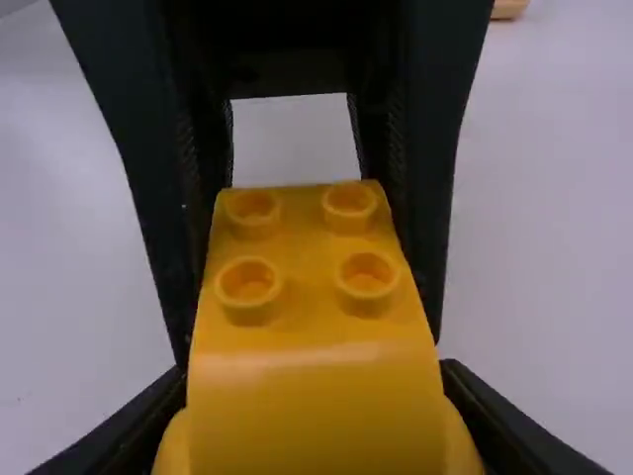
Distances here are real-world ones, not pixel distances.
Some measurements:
Straight-line distance, the spot at pixel <362, 268> to the spot at pixel <398, 27>: 4.0 centimetres.
The range from the camera to the spot at pixel <562, 95> is 25.1 centimetres.
Along the camera's viewing axis, the spot at pixel <73, 159> is 19.0 centimetres out.
The picture puts the spot at pixel <149, 206> at a depth of 6.6 centimetres.
The spot at pixel <398, 27> sits 6.2 centimetres from the camera.
